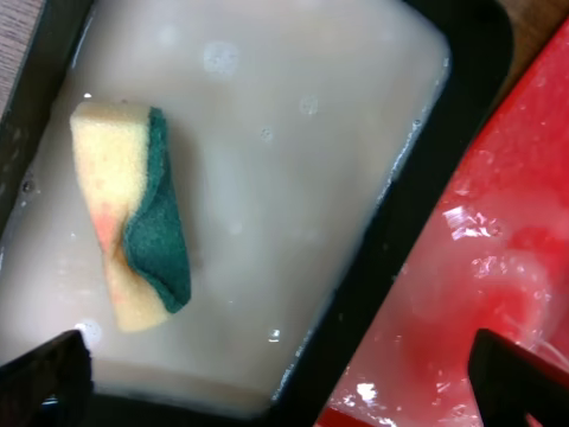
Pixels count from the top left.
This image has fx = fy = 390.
Between the surface at <534, 158> and the surface at <160, 286>, what's the distance? Roughly is fine. Tell me briefly.
Answer: I'd say 0.25 m.
Distance, the surface at <317, 327> to the surface at <407, 157>? Roughly is fine. Tell me briefly.
Answer: Estimated: 0.12 m.
quick q: the surface at <534, 158> under 0.1 m from the cam?
Answer: no
What distance separates the surface at <311, 134> from the camera? Roughly is fine. Tell me briefly.
Answer: Estimated at 0.20 m.
